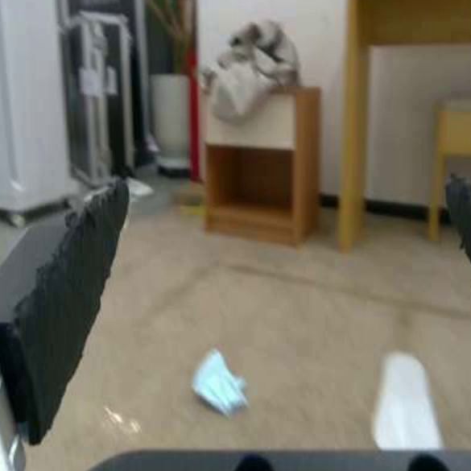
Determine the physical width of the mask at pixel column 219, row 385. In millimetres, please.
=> 78 millimetres or so.
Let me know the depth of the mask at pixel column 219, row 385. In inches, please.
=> 29.6 inches.
